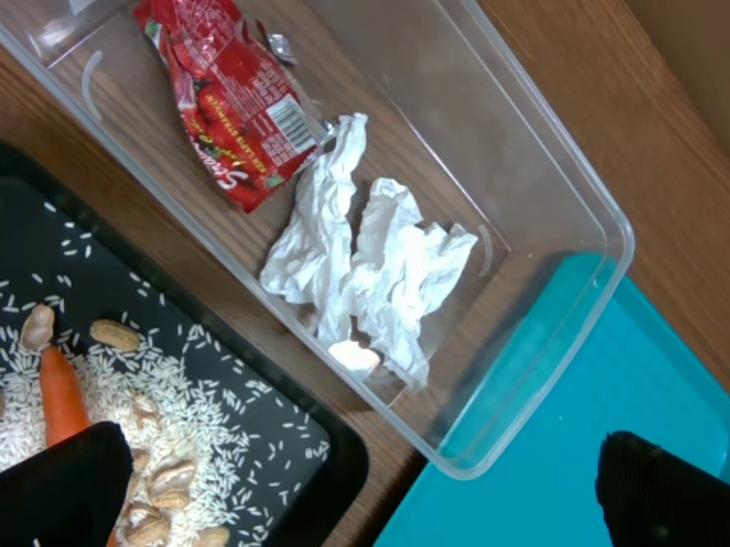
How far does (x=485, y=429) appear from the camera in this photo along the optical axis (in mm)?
273

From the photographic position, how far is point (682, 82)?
1.533ft

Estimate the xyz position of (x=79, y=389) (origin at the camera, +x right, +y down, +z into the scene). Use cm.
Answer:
(-14.8, 6.0, 25.4)

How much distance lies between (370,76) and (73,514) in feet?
1.038

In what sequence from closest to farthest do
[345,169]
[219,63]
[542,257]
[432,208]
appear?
[219,63] → [345,169] → [432,208] → [542,257]

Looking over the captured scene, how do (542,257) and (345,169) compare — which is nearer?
(345,169)

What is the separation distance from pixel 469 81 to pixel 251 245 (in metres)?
0.162

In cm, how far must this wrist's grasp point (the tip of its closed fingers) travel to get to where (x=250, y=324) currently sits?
22.1

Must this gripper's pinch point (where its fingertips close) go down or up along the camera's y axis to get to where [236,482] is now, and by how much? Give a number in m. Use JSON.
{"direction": "down", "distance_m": 0.092}

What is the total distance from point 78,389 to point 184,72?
178 millimetres

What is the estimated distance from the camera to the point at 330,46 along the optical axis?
32.9 cm

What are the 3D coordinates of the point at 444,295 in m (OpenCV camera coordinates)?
(0.055, 0.015, 0.342)

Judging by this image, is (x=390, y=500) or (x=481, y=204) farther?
(x=481, y=204)

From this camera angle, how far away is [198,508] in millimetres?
285

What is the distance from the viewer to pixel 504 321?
1.235 feet

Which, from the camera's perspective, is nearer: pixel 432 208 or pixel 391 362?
pixel 391 362

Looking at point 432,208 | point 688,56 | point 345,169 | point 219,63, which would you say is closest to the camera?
point 219,63

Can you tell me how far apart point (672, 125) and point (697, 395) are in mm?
256

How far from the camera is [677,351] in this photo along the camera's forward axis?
43.8 centimetres

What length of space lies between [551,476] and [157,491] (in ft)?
0.953

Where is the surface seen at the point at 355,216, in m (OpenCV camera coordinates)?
(-0.007, -0.038, 0.330)

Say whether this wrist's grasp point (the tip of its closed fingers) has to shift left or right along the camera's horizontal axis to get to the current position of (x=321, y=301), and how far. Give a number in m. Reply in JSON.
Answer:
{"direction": "left", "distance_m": 0.025}

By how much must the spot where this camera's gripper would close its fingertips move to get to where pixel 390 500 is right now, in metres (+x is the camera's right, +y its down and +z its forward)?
(0.018, 0.122, 0.242)

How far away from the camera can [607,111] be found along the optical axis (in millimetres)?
429

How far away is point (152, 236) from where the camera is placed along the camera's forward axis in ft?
0.933

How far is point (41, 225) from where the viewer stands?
0.261 metres

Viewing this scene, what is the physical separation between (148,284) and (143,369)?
0.158ft
